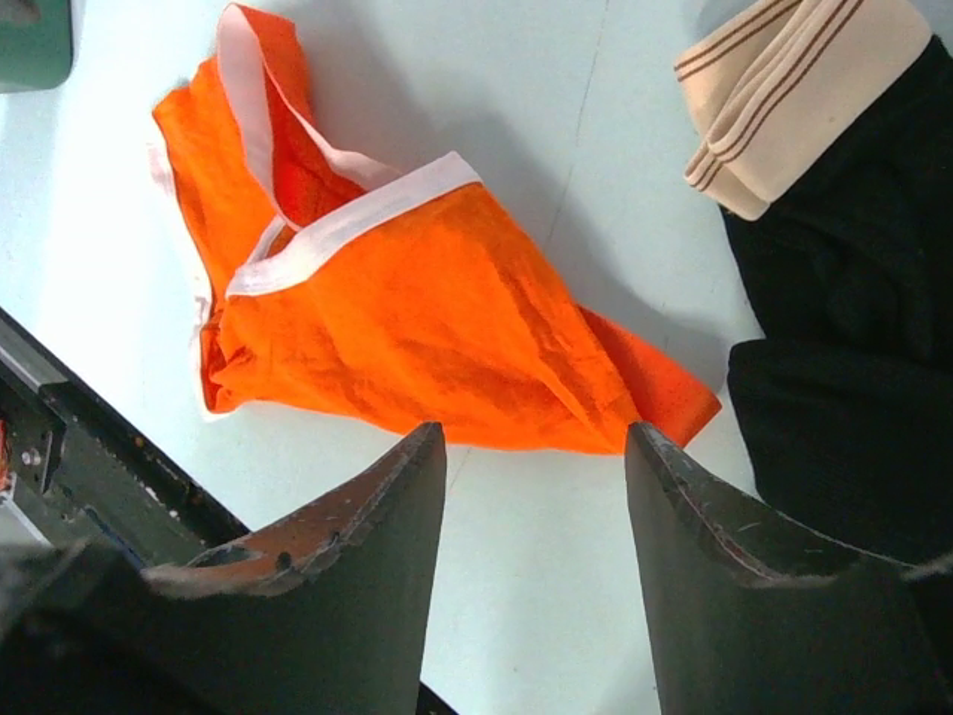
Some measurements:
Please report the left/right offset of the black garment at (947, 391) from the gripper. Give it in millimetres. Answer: 127 millimetres to the right, more or less.
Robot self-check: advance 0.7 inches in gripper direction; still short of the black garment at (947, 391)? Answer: yes
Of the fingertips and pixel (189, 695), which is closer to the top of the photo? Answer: The fingertips are nearer the top of the photo than pixel (189, 695).
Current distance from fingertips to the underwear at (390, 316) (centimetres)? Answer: 15.8 centimetres, roughly.
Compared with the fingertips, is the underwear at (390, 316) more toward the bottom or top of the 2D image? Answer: The underwear at (390, 316) is closer to the top edge than the fingertips.
